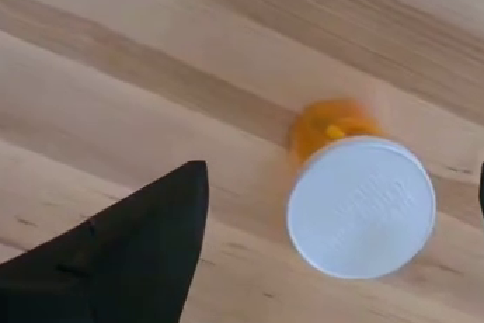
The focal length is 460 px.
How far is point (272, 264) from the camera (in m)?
0.213
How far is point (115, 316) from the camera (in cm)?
6.4
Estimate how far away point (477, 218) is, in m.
0.215
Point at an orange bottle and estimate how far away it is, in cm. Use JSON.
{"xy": [358, 202], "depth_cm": 13.6}
